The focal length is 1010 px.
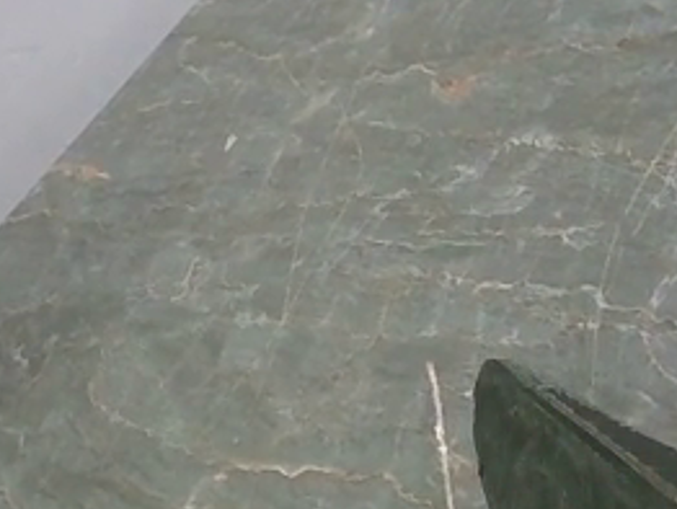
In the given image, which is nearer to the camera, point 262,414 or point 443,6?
point 262,414

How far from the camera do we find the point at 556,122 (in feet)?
1.232

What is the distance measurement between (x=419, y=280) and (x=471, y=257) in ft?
0.066

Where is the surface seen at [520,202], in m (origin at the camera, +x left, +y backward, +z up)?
(-0.062, -0.361, 0.018)

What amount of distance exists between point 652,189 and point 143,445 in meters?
0.209

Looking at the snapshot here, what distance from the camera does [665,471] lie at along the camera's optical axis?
0.105 m

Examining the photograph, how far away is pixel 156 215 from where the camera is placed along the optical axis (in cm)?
49.6

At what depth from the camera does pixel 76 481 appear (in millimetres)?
404

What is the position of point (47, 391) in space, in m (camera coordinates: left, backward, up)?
(0.135, -0.456, -0.064)

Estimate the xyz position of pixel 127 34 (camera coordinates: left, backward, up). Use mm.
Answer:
(145, -679, 151)

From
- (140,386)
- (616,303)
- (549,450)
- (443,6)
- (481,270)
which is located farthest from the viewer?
(443,6)

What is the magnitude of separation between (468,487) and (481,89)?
17.4 centimetres

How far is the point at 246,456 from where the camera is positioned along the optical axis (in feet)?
1.180

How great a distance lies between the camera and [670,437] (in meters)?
0.278

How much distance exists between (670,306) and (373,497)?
104 millimetres

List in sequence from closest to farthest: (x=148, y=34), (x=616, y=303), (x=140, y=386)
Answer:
(x=616, y=303) → (x=140, y=386) → (x=148, y=34)

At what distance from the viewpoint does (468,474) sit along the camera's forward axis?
305 mm

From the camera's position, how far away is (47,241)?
21.52 inches

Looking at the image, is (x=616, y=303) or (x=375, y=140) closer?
(x=616, y=303)

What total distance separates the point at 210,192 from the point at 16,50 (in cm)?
24.3

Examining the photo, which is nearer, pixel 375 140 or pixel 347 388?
pixel 347 388

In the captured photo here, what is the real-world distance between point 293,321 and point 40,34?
35.5 centimetres

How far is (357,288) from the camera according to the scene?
38.1 cm
